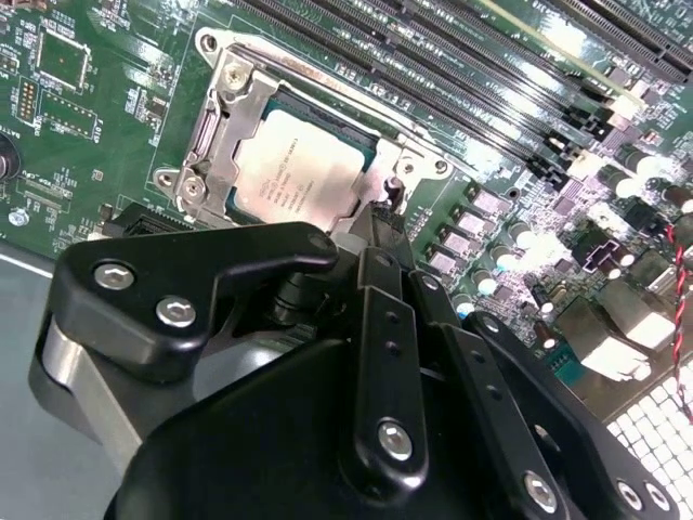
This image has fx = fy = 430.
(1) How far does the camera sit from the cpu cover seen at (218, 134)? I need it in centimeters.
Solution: 15.6 cm
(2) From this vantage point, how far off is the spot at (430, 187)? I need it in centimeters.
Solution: 17.0 cm
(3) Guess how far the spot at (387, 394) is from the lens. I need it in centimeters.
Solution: 7.3 cm
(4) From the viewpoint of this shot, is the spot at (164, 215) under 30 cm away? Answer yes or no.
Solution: yes
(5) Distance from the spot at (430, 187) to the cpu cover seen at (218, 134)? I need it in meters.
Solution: 0.083 m
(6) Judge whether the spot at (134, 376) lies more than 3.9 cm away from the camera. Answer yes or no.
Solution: yes
